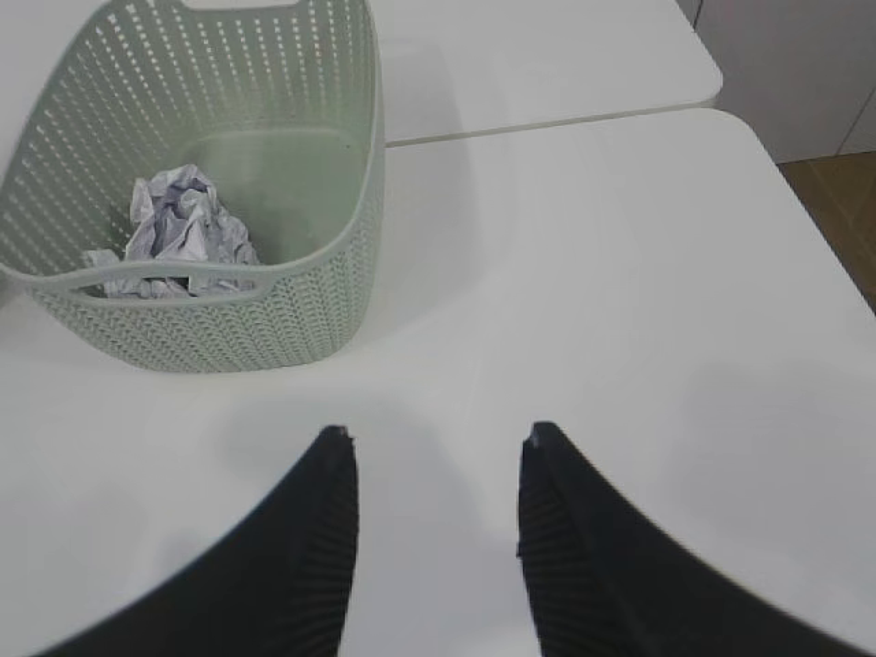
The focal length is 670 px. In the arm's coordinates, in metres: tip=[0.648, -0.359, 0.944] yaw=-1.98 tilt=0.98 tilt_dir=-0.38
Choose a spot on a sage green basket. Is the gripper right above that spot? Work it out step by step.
Sage green basket: pixel (274, 316)
Where the gripper would land: (447, 593)
Error right in the image: about -0.066 m
Error up in the image: about 0.098 m
Image right, in the arm's axes = (cos(yaw), sin(yaw)) = (cos(-1.98), sin(-1.98)) = (-0.398, -0.917)
Image up, in the arm's axes = (-sin(yaw), cos(yaw)) = (0.917, -0.398)
Move = error right * image right + error up * image up = -0.066 * (-0.398, -0.917) + 0.098 * (0.917, -0.398) = (0.116, 0.022) m
Target = tip + move = (0.648, -0.359) + (0.116, 0.022) = (0.764, -0.337) m
Length of the move = sqrt(0.116^2 + 0.022^2) = 0.118 m
Lined up (within 0.02 m)? 0.118 >= 0.02, so no
